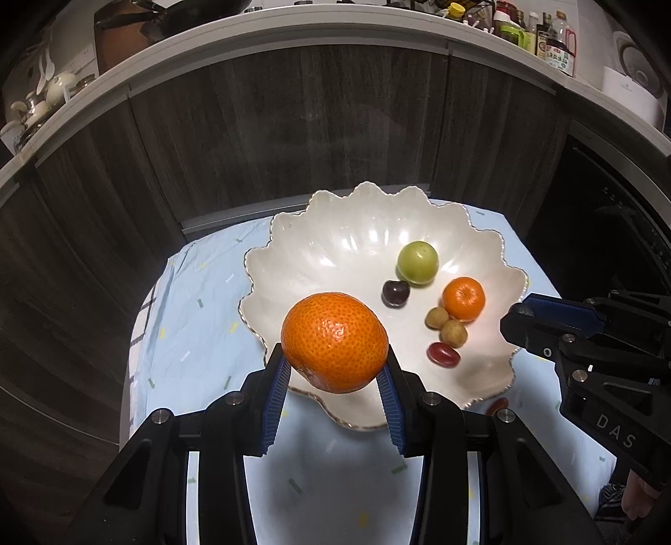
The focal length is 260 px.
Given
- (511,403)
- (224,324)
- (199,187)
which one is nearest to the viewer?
(511,403)

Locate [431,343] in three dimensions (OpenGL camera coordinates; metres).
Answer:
(0.101, -0.059, -0.244)

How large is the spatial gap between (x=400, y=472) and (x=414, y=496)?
28 millimetres

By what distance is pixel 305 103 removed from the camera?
0.365 m

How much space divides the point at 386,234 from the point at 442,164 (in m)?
0.326

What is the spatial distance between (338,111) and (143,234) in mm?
513

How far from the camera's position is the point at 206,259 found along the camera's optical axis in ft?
1.103

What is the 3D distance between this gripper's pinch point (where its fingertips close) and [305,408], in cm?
11.6

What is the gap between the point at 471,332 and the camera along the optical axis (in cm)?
24.0

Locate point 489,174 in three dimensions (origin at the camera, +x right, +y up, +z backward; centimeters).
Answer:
(40.2, 28.3, -52.3)

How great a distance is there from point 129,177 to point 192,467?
20.82 inches

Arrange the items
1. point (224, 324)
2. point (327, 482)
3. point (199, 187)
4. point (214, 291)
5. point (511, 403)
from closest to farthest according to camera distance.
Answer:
point (327, 482)
point (511, 403)
point (224, 324)
point (214, 291)
point (199, 187)

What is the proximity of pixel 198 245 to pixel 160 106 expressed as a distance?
27.8cm

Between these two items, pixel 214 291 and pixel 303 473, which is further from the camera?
pixel 214 291

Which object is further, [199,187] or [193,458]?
[199,187]

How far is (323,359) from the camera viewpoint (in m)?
0.089

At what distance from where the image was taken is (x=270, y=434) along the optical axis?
0.075 metres

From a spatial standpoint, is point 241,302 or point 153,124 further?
point 153,124

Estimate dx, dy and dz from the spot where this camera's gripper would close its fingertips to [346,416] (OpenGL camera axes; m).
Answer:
(0.010, -0.052, -0.025)

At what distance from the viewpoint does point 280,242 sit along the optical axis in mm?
277

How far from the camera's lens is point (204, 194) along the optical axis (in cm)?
46.2

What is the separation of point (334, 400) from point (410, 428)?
114mm

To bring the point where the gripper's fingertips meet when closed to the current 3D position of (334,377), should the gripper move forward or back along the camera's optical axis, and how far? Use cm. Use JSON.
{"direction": "back", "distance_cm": 4.0}

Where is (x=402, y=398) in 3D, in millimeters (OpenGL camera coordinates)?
(24, -39, -80)

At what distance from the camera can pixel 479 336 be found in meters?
0.231

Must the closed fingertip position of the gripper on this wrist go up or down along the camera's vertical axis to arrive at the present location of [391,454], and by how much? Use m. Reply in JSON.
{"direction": "down", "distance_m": 0.112}

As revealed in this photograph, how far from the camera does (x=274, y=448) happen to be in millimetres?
189
